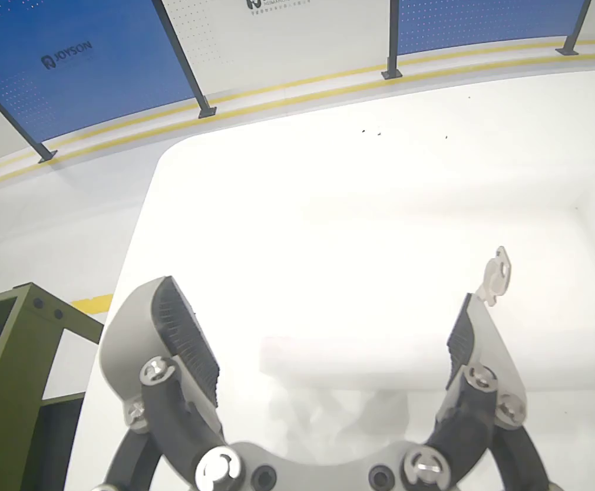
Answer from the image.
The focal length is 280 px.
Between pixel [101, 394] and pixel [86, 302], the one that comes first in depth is pixel [101, 394].
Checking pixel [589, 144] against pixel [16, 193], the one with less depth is pixel [589, 144].
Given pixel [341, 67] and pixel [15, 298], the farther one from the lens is pixel [341, 67].
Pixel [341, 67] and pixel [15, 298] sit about 255 cm from each other.
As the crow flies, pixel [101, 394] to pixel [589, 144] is 49 cm.
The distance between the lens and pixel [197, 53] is 216 cm.
